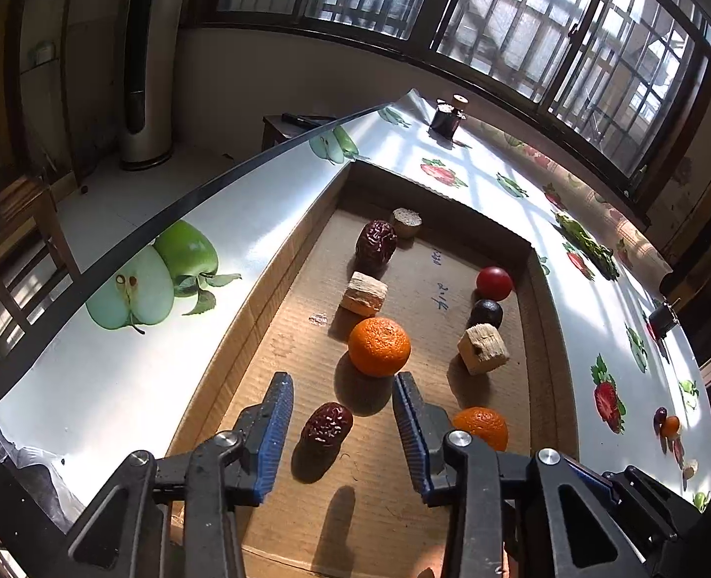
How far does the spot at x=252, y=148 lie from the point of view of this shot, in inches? Roughly 58.5 in from the viewpoint.
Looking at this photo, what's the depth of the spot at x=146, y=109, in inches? I'd estimate 44.1 in.
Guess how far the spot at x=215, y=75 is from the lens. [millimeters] Somewhere near 1209 mm.
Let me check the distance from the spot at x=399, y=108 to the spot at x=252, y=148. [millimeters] About 1211 mm apart.
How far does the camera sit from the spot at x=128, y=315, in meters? The depth is 0.133 m.
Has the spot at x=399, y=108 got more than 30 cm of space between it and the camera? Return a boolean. True
